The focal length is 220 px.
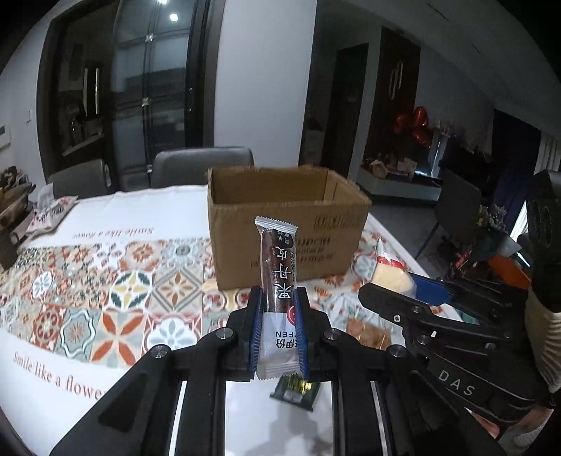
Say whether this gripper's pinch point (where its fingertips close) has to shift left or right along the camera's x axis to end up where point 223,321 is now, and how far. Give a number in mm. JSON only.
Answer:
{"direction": "left", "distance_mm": 78}

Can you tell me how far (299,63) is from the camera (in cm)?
104.9

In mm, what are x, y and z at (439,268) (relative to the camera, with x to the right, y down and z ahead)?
(1459, 273, 1543)

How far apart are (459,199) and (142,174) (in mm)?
2271

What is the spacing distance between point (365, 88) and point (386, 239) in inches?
101.14

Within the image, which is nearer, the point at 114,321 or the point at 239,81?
the point at 114,321

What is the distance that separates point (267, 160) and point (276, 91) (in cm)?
49.7

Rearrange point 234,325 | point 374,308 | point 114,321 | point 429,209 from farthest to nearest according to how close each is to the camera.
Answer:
point 429,209 → point 114,321 → point 374,308 → point 234,325

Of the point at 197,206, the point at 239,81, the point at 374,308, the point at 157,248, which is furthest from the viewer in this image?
the point at 239,81

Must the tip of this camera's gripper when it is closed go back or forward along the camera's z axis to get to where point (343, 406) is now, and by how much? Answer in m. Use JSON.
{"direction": "back", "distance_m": 0.085}

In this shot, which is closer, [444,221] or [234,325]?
[234,325]

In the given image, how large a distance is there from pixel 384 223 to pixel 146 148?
2329 millimetres

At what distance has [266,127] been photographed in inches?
51.03

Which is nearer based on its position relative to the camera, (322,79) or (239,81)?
(239,81)

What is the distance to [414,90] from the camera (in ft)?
6.031

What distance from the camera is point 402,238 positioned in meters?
1.913

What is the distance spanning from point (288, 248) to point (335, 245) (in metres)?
0.202

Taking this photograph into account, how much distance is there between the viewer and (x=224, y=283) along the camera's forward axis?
0.321m

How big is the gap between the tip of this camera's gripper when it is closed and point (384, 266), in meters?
0.084

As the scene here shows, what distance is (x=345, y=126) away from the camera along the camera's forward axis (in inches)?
105.66

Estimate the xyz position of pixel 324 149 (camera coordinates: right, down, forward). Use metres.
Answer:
(0.797, -1.521, 3.394)

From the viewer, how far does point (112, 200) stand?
0.558 metres

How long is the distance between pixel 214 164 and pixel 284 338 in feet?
2.303

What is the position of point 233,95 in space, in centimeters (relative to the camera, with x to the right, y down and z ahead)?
(-27.7, -89.2, 111.6)

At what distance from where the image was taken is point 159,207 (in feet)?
1.761

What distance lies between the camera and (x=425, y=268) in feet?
5.079

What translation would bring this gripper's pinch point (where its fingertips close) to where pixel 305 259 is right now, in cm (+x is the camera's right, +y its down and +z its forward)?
(4.2, -0.3, 20.0)
